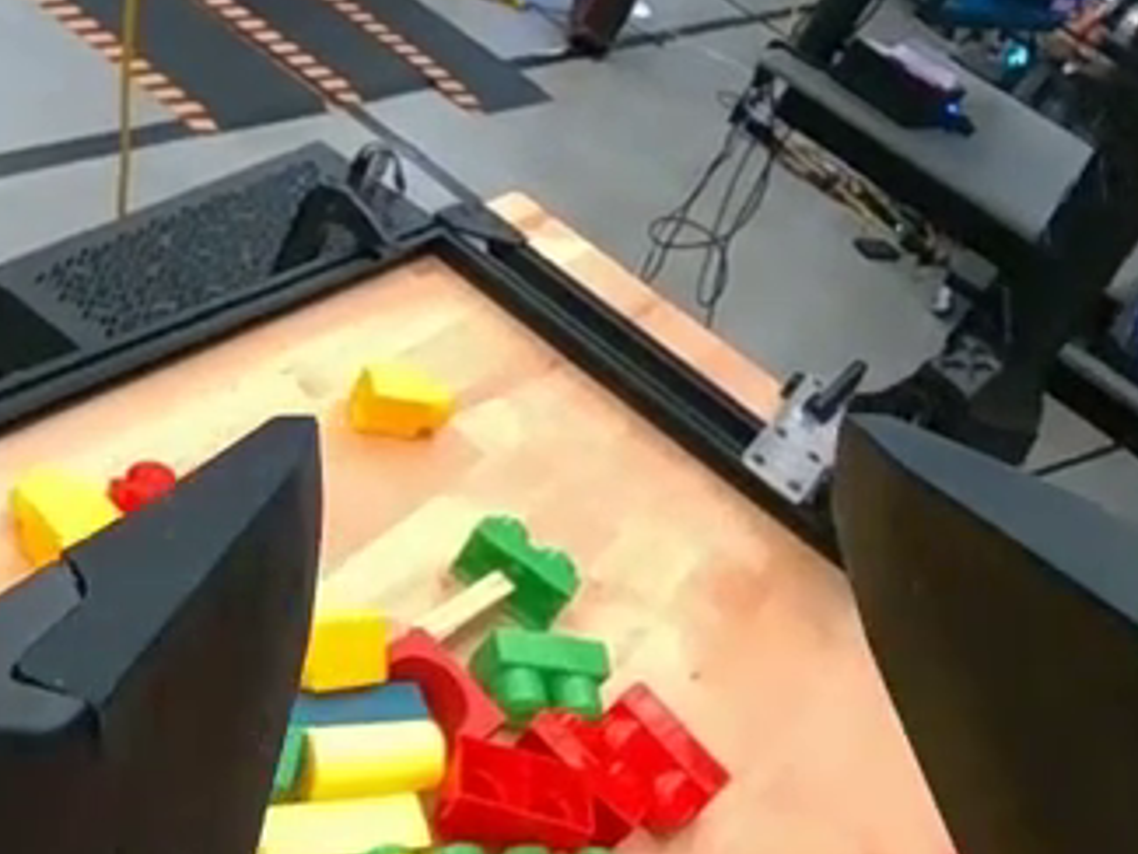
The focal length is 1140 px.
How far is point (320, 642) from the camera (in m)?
0.500
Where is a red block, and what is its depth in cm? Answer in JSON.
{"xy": [512, 796], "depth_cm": 48.1}
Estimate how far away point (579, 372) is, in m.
0.840
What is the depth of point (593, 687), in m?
0.565
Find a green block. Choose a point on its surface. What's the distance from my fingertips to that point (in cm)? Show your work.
Where the fingertips would meet: at (569, 484), depth ≈ 11.0 cm
Green block: at (498, 551), depth ≈ 60.8 cm
Ahead = object depth - fingertip depth = 60.8 - 11.0 = 49.8 cm
Right of the fingertips ≈ 0.8 cm
Down from the fingertips ≈ 12.3 cm
Total distance = sqrt(ahead^2 + right^2 + down^2) = sqrt(49.8^2 + 0.8^2 + 12.3^2) = 51.3 cm
